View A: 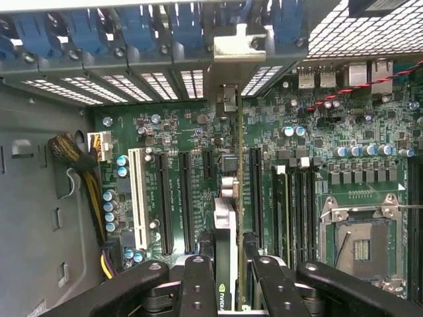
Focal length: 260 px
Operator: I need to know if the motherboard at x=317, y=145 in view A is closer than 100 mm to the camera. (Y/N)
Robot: N.
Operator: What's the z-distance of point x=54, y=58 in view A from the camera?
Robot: About 116 mm.
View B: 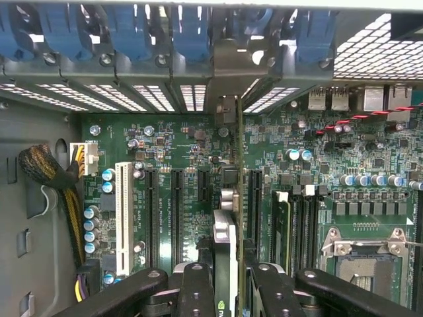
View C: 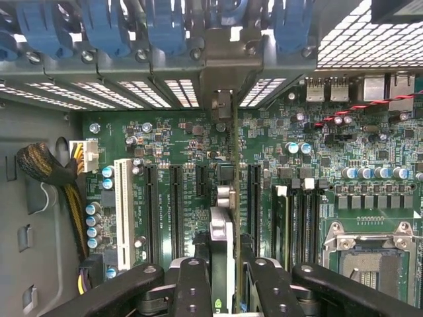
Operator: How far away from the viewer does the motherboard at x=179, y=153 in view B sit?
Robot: About 208 mm.
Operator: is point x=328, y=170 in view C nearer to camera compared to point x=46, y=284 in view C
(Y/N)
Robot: N.
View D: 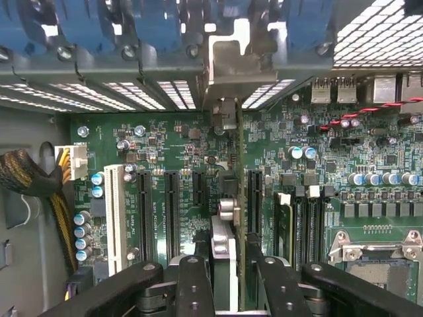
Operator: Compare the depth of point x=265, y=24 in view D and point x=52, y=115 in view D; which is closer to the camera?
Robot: Point x=265, y=24 in view D.
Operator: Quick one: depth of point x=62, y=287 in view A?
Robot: About 175 mm.
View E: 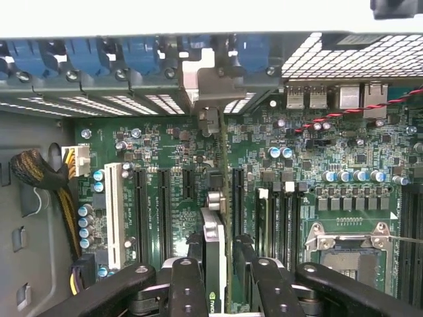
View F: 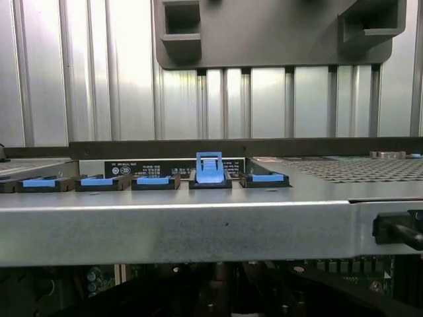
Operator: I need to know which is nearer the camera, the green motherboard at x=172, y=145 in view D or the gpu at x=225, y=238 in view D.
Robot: The gpu.
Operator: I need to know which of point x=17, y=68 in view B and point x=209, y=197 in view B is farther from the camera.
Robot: Point x=209, y=197 in view B.
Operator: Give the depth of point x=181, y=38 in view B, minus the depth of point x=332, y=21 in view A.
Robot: -47 mm.
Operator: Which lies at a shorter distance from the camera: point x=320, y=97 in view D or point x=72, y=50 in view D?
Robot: Point x=72, y=50 in view D.
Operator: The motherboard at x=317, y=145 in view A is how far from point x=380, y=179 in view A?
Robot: About 63 mm.
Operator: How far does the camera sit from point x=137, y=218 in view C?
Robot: About 212 mm.
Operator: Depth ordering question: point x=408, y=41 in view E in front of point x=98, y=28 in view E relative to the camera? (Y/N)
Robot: N.
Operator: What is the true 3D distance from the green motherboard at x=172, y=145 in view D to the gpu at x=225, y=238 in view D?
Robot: About 86 mm.
